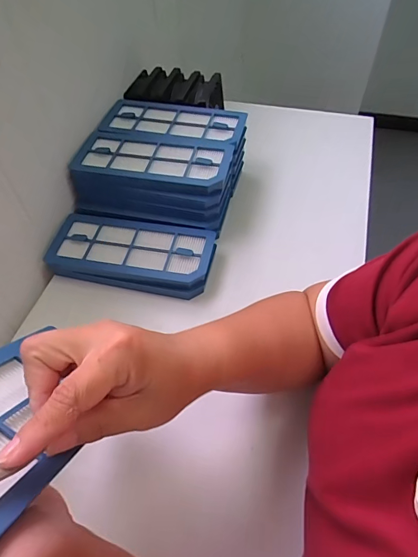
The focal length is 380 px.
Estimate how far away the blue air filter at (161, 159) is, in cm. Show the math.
Opposite edges: (71, 160), (230, 171)
Actual span ≈ 21.7 cm
Apparent span = √((230 − 71)² + (171 − 160)²) = 159 px
Distance = focal length × actual span / apparent span = 380 × 21.7 / 159 = 51.9 cm
